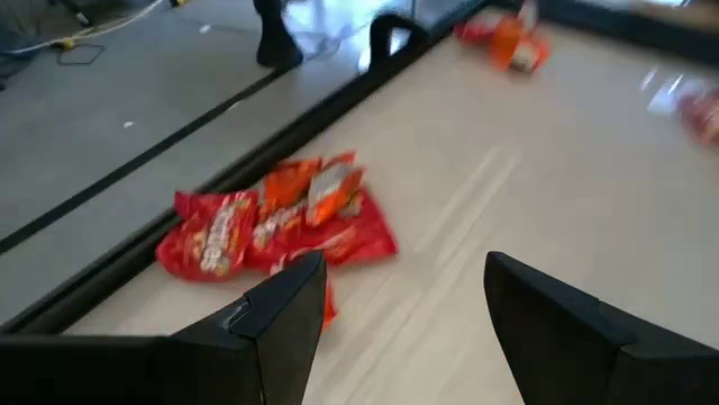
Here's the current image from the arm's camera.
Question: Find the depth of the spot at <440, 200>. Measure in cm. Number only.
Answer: 29.8

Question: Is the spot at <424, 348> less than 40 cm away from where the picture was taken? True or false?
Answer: true

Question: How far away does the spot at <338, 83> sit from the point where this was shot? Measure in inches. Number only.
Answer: 78.5

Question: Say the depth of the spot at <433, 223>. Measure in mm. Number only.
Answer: 284

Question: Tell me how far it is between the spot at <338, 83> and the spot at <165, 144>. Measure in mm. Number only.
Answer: 929

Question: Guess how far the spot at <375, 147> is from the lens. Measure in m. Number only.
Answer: 0.338

